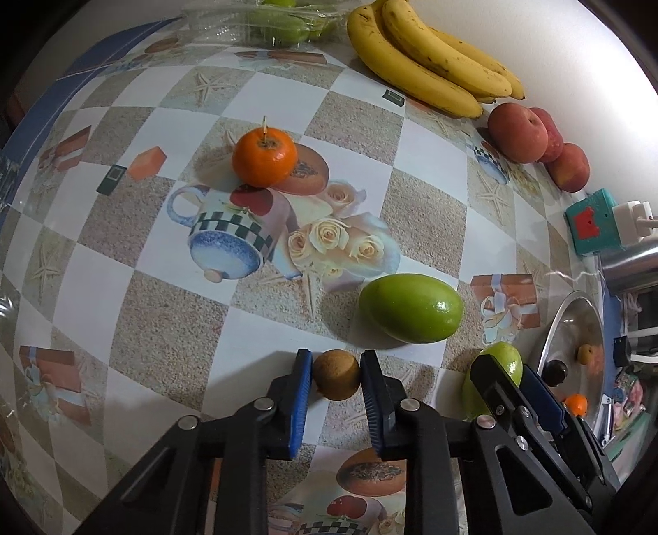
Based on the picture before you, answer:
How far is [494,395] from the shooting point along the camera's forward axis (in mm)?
102

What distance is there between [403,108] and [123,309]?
264 mm

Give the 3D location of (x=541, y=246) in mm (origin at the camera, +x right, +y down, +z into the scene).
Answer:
(219, -45, 196)

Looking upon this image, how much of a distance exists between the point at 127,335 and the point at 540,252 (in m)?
0.350

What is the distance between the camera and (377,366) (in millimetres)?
106

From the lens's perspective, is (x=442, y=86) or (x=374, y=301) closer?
(x=374, y=301)

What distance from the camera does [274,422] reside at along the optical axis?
0.072 m

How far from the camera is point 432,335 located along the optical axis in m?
0.123

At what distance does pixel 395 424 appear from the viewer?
2.85 inches

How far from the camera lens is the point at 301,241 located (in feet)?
0.464

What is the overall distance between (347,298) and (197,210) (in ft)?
0.342

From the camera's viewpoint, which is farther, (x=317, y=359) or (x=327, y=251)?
(x=327, y=251)

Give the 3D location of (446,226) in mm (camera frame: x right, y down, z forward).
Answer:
(81, -45, 165)

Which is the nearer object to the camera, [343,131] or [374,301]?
[374,301]

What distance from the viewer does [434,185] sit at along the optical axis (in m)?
0.168

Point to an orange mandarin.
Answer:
[264,155]

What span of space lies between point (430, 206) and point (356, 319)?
0.097m

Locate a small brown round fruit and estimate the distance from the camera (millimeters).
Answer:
(337, 379), 112 millimeters

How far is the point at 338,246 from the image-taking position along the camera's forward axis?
146mm
